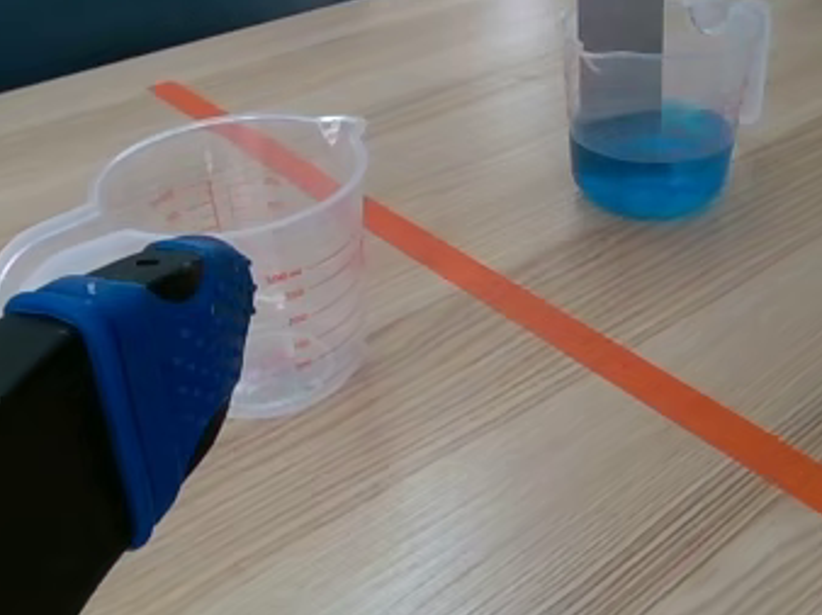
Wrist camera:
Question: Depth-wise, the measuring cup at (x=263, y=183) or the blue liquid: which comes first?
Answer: measuring cup

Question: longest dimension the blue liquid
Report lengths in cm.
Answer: 7.4

